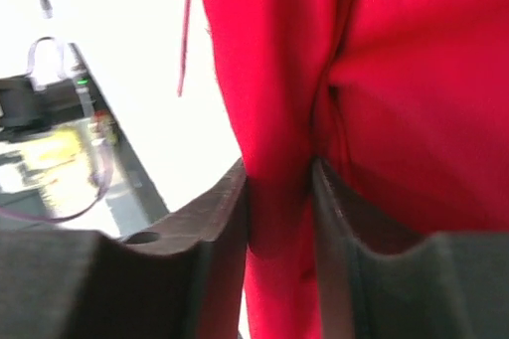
(1) my fingertips and the cloth near (408,30), less than 12 cm apart? (Y/N)
Solution: Y
